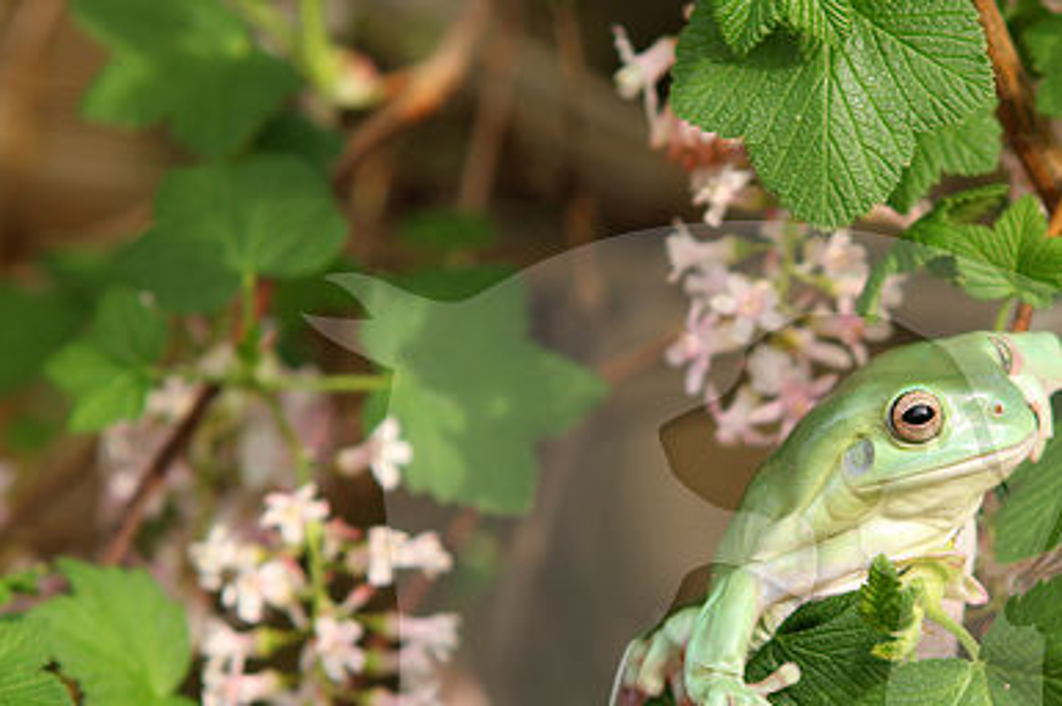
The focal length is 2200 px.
What distance separates the pink flower cluster seen at (313, 674) from the camera (cm)? Format: JSON
Answer: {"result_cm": 36.5}
The green tree frog is how far from the camera (cm)? Format: JSON
Answer: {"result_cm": 27.2}
Quick one: depth of the surface at (942, 75) (cm)? Format: JSON
Answer: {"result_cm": 28.2}
Compute the depth of the surface at (326, 566) in camera coordinates. I need it in cm. Format: JSON
Answer: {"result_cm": 36.2}
Tell me how far into the scene the surface at (842, 153) sits, measured from the camera. I need it in cm. Format: JSON
Answer: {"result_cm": 28.1}
From where this photo was taken, how far away is the surface at (674, 517) (cm)? Format: JSON
Answer: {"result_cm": 29.3}
Distance from the pink flower cluster seen at (313, 674) to the green tree frog seen at (859, 514) (cm)? Format: JSON
Answer: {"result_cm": 13.0}
